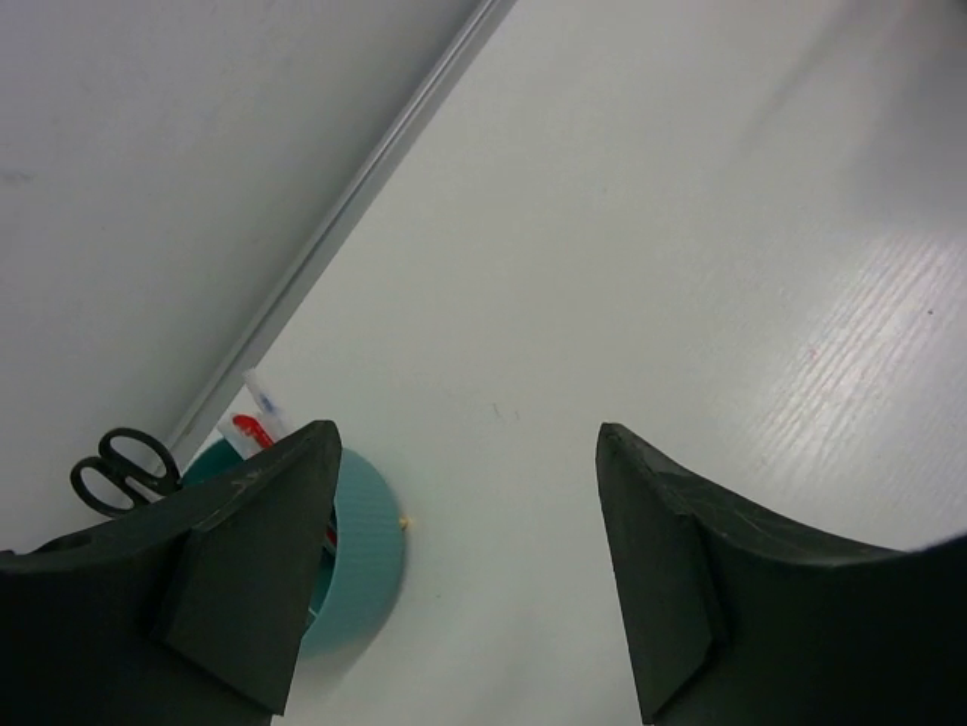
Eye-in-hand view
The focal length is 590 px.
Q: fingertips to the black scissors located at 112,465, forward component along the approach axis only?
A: 11.1 centimetres
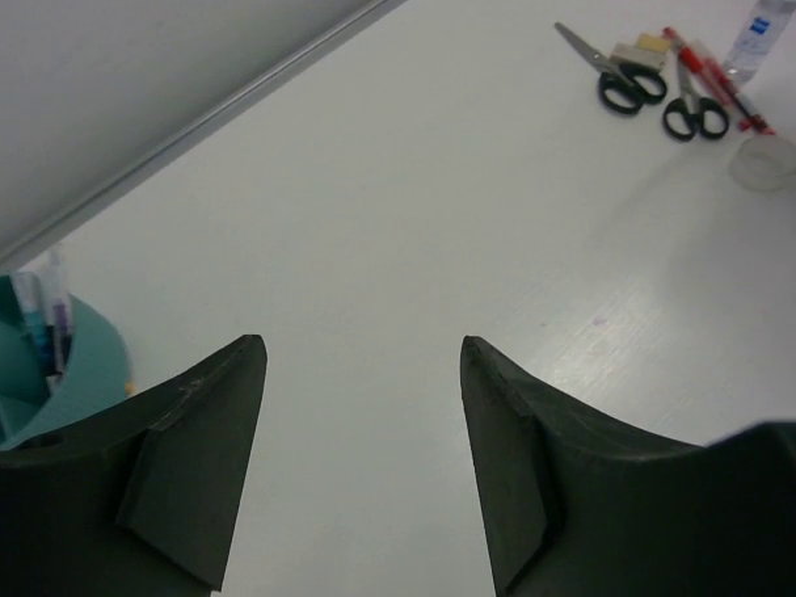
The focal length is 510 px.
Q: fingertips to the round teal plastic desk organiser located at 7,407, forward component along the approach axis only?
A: 8.1 centimetres
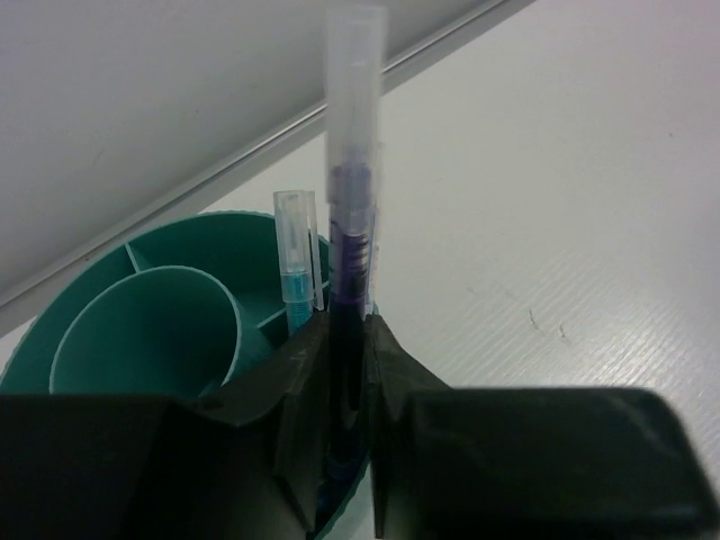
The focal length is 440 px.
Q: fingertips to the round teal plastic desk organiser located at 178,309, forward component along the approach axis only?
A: 1.5 centimetres
